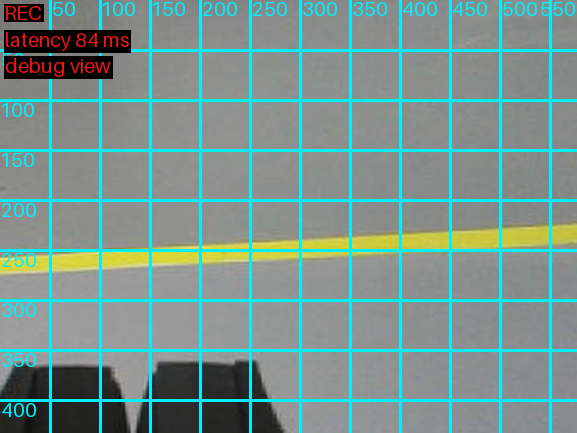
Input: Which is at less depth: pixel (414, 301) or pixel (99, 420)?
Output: pixel (99, 420)
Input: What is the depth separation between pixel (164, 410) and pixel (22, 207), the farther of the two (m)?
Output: around 1.68 metres
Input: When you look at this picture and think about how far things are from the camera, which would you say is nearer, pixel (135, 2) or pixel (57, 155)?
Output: pixel (57, 155)
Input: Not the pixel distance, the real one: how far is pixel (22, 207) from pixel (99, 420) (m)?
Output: around 1.75 metres
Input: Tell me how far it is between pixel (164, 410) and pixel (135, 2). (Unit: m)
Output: around 2.65 metres
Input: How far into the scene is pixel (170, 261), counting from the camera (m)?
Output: around 1.64 metres
